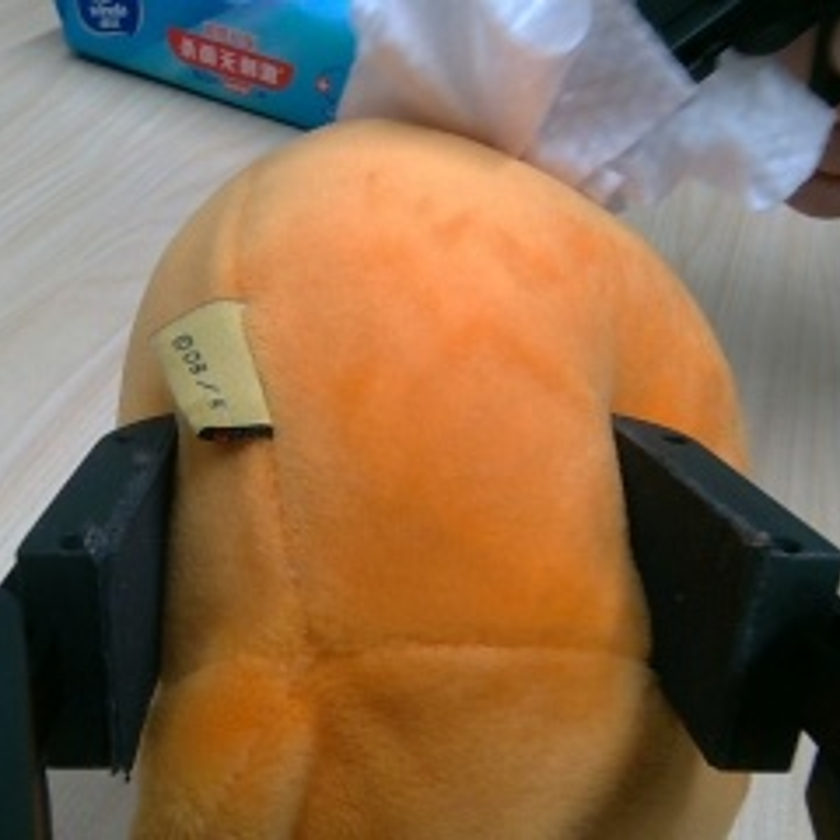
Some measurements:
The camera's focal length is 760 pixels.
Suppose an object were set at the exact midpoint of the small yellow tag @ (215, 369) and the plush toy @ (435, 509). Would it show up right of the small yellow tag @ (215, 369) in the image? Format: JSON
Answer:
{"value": "yes"}
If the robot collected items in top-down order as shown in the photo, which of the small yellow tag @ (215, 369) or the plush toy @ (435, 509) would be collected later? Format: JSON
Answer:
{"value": "the plush toy"}
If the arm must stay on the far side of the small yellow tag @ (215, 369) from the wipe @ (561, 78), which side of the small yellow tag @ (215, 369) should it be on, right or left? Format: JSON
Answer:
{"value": "left"}
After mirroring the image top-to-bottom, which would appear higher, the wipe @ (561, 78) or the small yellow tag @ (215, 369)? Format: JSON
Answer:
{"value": "the small yellow tag"}
